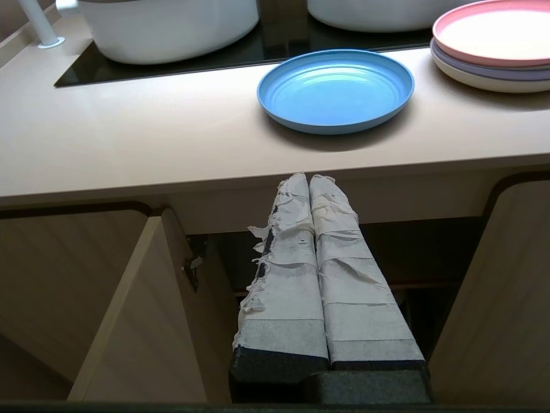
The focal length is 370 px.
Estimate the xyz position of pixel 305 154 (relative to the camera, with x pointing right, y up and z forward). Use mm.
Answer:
(35, 59, 422)

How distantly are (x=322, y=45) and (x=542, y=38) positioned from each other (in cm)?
30.9

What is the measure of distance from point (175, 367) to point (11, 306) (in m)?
0.364

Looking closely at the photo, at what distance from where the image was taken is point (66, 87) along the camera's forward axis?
2.055 ft

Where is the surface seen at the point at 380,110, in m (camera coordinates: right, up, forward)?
(0.128, 0.116, 0.452)

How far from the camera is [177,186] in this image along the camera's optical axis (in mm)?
418

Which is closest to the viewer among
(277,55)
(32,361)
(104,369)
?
(104,369)

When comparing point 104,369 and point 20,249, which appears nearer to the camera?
point 104,369

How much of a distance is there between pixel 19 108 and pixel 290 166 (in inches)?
18.78

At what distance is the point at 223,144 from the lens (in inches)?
17.97

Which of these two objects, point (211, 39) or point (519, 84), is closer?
point (519, 84)

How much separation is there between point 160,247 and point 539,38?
21.94 inches

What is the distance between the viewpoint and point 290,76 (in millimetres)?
532

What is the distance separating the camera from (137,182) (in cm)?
42.2

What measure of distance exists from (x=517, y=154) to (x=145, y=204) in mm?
414

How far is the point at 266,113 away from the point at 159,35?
24.6 centimetres

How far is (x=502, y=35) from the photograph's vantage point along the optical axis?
0.512 meters

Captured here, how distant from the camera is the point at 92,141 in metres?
0.497

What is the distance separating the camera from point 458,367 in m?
0.781

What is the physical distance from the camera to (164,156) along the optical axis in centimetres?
45.4

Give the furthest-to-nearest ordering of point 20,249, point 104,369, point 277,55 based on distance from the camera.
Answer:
point 277,55, point 20,249, point 104,369

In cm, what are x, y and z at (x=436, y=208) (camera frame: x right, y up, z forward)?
(19.3, -0.2, 44.4)

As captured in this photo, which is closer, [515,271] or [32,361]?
[515,271]
